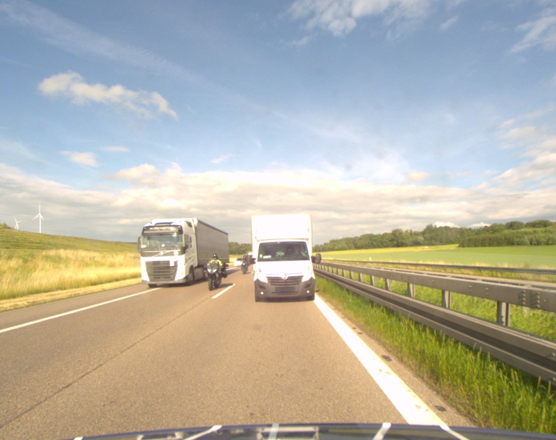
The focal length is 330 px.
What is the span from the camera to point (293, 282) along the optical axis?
34.8ft

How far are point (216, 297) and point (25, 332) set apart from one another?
255 inches

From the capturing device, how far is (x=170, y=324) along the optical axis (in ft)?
26.3

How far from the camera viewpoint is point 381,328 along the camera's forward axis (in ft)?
20.0

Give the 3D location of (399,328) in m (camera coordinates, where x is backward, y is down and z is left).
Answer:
(-5.69, 1.94, -2.18)

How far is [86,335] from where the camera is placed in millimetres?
7208

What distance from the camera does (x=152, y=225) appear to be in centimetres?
1799

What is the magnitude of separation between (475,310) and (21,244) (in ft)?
220

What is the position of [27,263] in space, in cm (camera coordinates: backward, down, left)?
(-3057, 413, 2363)

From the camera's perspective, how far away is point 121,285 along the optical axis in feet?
69.4

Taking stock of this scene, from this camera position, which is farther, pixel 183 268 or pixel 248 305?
pixel 183 268

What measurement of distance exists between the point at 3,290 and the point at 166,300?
8795 millimetres

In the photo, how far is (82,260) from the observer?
3932cm

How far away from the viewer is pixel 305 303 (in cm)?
1079

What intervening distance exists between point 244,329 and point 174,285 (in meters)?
13.5

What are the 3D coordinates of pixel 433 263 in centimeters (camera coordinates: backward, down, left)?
(-3582, 477, -1706)

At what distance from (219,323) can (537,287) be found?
54.8 feet

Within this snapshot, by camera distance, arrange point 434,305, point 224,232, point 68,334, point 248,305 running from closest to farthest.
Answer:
point 434,305
point 68,334
point 248,305
point 224,232

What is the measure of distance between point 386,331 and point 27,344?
23.7 ft

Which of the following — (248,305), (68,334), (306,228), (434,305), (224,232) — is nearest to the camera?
(434,305)

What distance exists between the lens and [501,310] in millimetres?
3362

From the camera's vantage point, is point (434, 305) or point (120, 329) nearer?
point (434, 305)

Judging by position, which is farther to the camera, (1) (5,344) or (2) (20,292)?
(2) (20,292)
